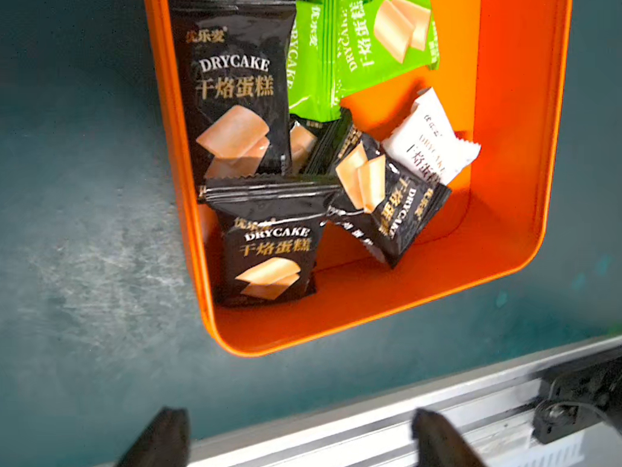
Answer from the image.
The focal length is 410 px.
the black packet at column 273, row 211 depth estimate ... 7 inches
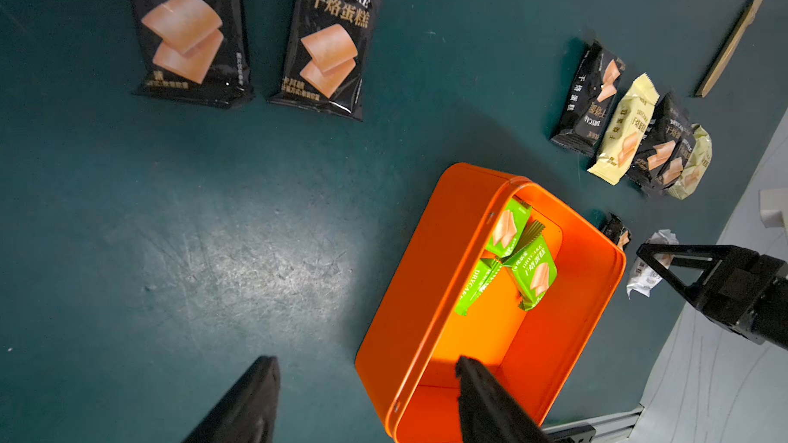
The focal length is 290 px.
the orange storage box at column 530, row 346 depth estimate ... 11 inches
